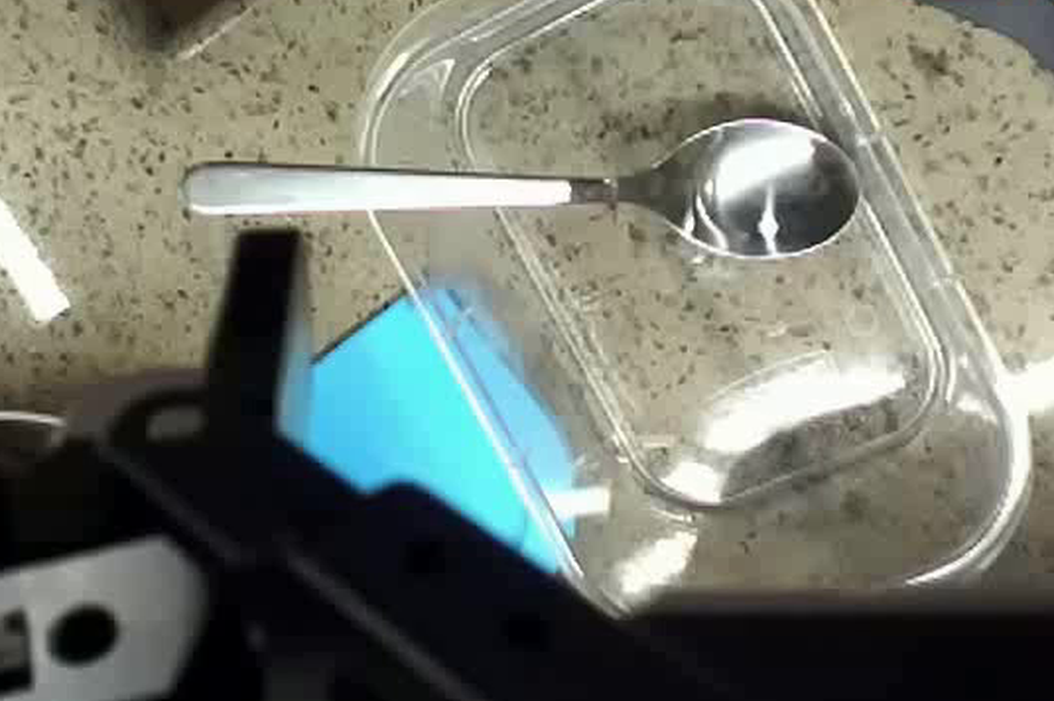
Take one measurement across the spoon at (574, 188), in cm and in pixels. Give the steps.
Actual span ≈ 18.0 cm
Edges: (184, 188), (856, 188)
Span in the image = 856 − 184 = 672 px
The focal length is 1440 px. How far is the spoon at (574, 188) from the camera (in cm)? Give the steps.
Distance = focal length × actual span / span in the image = 1440 × 18.0 / 672 = 38.6 cm
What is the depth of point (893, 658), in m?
0.092
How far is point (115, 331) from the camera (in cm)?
47.8
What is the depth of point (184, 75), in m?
0.452
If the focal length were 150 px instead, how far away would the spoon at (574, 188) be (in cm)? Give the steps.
Distance = focal length × actual span / span in the image = 150 × 18.0 / 672 = 4.0 cm
